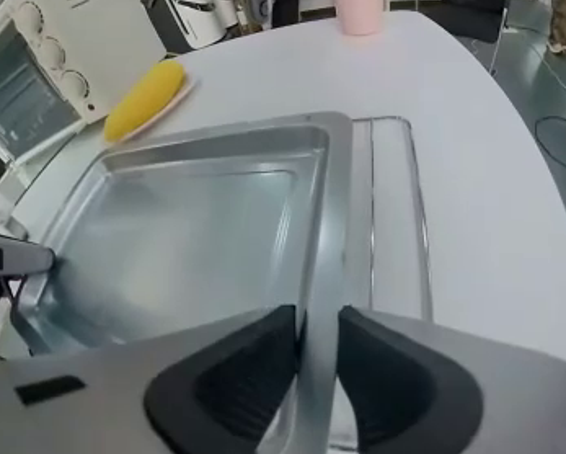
In this photo, of the spot at pixel (185, 12) and the spot at pixel (331, 209), the more distant one is the spot at pixel (185, 12).
The distance from the spot at pixel (478, 136) to the spot at pixel (331, 209) is 13 centimeters.
The straight-line distance between the spot at pixel (193, 234) and the spot at pixel (234, 15) is 358 centimeters.
Measured from the camera, the closer of the spot at pixel (234, 15) and the spot at pixel (431, 13) is the spot at pixel (431, 13).
The spot at pixel (193, 234) sits 17 centimeters from the camera.
From the spot at pixel (431, 13) to the spot at pixel (488, 108) it is 160 centimeters.
